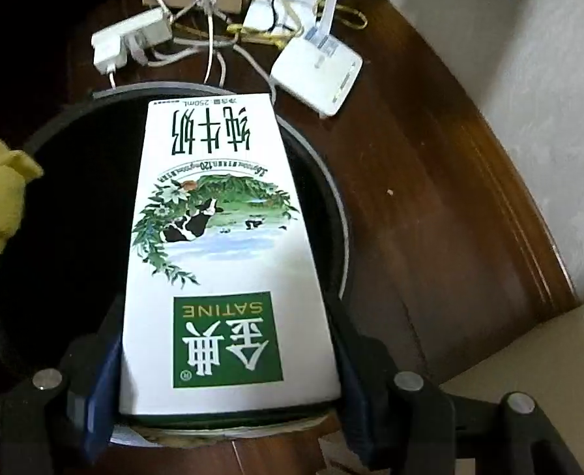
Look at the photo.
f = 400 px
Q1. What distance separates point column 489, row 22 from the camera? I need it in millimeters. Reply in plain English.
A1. As far as I can tell, point column 489, row 22 is 432 millimetres from the camera.

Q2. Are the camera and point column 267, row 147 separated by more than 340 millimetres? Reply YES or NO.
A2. NO

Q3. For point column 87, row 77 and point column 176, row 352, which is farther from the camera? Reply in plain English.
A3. Of point column 87, row 77 and point column 176, row 352, the one farther from the camera is point column 87, row 77.

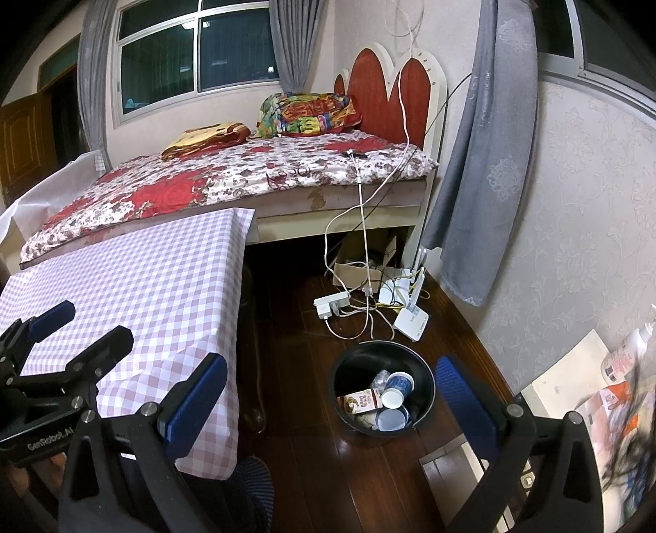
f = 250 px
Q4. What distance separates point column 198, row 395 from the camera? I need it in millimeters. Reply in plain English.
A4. As far as I can tell, point column 198, row 395 is 81 millimetres from the camera.

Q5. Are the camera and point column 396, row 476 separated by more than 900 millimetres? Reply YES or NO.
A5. NO

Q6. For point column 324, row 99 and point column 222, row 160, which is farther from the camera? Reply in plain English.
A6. Of point column 324, row 99 and point column 222, row 160, the one farther from the camera is point column 324, row 99.

